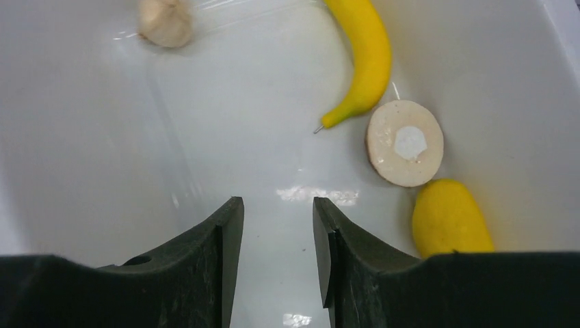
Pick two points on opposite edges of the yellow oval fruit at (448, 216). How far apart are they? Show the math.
Physical size: about 5.7 cm
Edges: (412, 220), (481, 214)
Apparent size = sqrt((481 - 412)^2 + (220 - 214)^2) = 69 px
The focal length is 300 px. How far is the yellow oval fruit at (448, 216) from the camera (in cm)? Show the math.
Depth = focal length * physical size / apparent size = 300 * 5.7 / 69 = 24.8 cm
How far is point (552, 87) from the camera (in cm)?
17.9
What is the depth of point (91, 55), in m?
0.244
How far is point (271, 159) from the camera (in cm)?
28.4
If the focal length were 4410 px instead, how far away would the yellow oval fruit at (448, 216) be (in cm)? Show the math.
Depth = focal length * physical size / apparent size = 4410 * 5.7 / 69 = 364.3 cm
